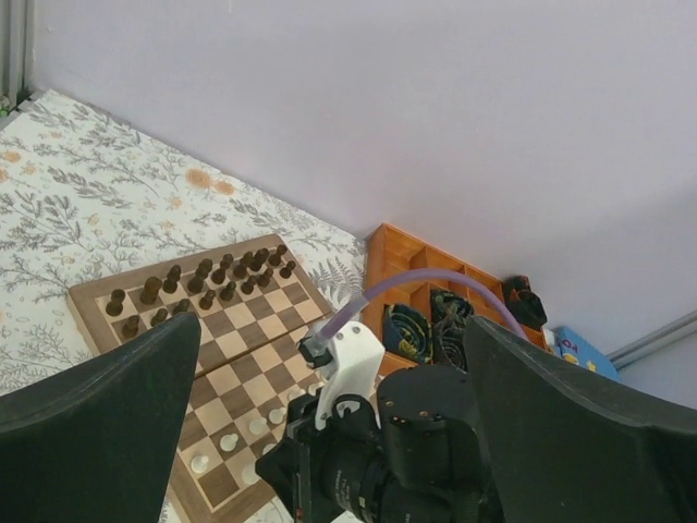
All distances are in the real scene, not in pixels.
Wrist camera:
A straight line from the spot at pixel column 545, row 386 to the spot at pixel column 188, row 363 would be 9.6cm long.
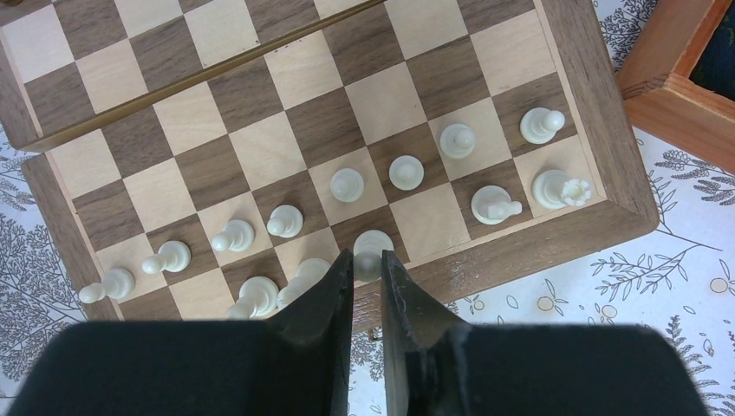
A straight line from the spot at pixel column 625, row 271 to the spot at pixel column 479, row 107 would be 12.0cm long.
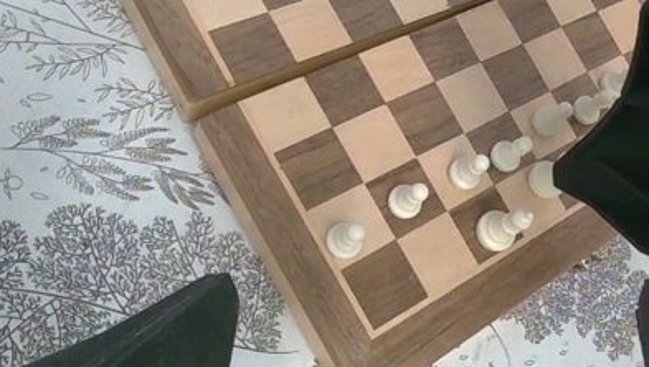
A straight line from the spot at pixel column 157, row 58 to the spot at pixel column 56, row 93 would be 4.6cm long.
